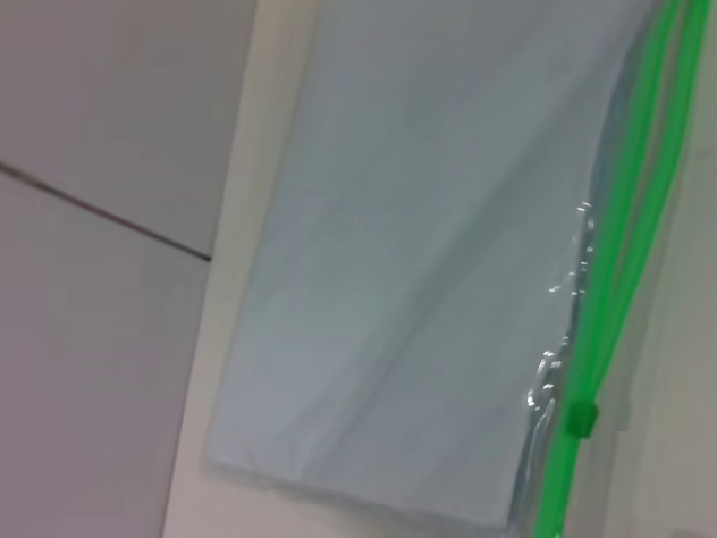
Pick the farther one: point [295, 517] or point [159, 186].
Answer: point [159, 186]
Can you measure point [253, 185] to point [461, 499]? Answer in mm.
Answer: 249 mm
i need the depth for point [421, 304]
Answer in mm.
Answer: 344 mm
Check if point [273, 274] is closer to camera than point [430, 372]. Answer yes or no.
Answer: no
Need depth of point [461, 499] from the camera. Answer in mm.
Answer: 298 mm
Straight-line distance, point [421, 304] to point [159, 186]? Answer in mm.
Answer: 193 mm
